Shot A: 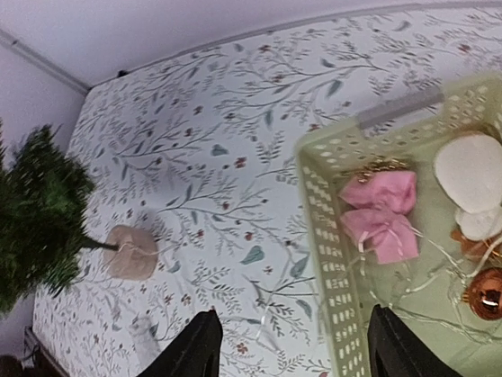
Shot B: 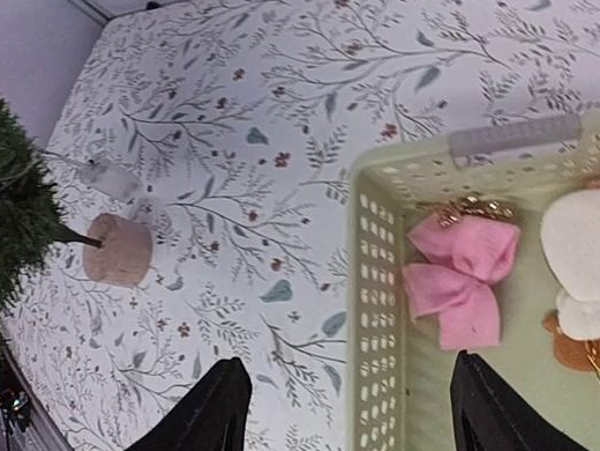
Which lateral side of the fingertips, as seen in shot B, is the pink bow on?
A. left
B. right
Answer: B
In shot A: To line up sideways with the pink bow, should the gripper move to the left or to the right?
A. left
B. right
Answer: B
